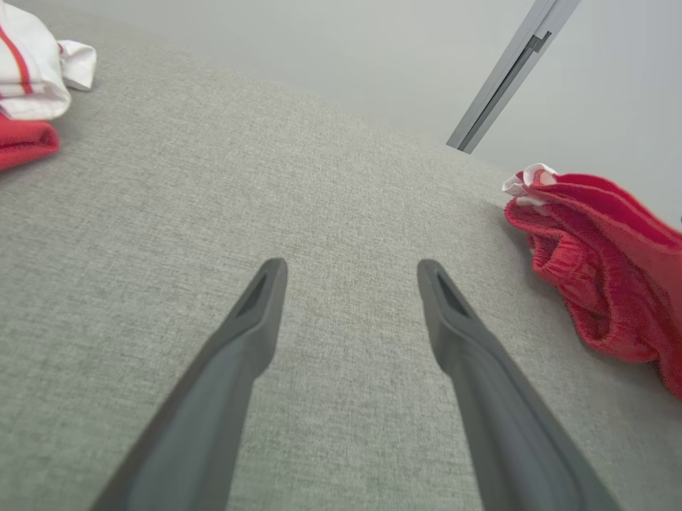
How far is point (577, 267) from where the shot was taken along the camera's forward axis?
0.21m

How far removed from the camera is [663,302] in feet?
0.61

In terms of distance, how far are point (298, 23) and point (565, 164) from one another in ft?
1.99

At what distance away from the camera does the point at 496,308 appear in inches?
8.27

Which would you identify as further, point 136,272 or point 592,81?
point 592,81

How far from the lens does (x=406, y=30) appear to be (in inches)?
22.33

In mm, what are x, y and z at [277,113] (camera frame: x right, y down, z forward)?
(-52, -117, 288)

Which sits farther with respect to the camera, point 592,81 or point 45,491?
point 592,81

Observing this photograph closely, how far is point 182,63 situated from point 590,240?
0.35 metres

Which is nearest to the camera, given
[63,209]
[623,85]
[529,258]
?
[63,209]

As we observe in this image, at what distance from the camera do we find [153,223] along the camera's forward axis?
17.0 centimetres

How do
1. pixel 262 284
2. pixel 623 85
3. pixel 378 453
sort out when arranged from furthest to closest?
pixel 623 85
pixel 378 453
pixel 262 284

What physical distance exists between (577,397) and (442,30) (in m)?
0.60

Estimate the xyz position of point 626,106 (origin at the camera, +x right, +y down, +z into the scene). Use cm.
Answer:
(55.6, -29.1, 61.9)

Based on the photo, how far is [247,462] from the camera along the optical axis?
12.3cm

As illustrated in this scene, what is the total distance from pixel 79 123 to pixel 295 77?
508 mm

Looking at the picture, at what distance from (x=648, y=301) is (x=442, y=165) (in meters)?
0.20

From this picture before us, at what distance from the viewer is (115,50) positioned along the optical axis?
27.6 cm

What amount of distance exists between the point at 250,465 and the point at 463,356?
0.09 m

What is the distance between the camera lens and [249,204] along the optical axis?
0.20m

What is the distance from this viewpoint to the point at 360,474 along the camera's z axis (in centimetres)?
13.2

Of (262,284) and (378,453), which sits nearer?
(262,284)

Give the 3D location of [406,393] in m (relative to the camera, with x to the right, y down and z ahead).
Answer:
(0.030, 0.062, 0.157)
